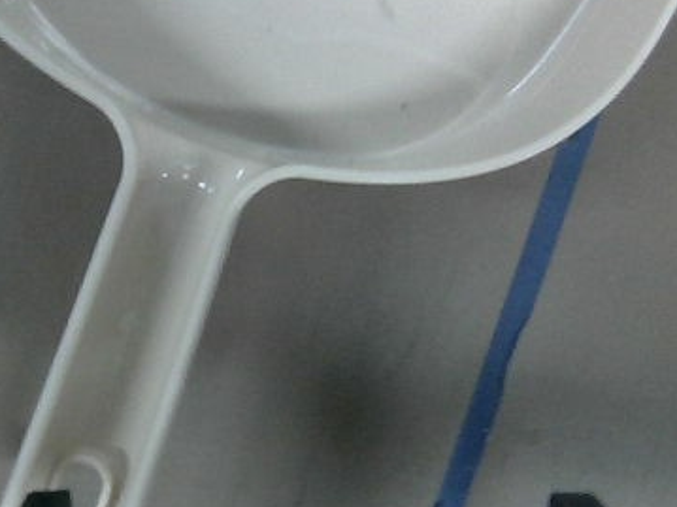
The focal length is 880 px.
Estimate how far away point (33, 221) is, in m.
0.245
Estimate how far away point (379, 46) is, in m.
0.241
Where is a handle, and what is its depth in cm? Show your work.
Position in the image: (115, 376)
Edge pixels: (49, 374), (169, 418)
Apparent size = sqrt((169 - 49)^2 + (418 - 374)^2) = 128 px
Real size: about 3.1 cm
Depth = focal length * real size / apparent size = 880 * 3.1 / 128 = 21.3 cm
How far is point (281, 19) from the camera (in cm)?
23.9
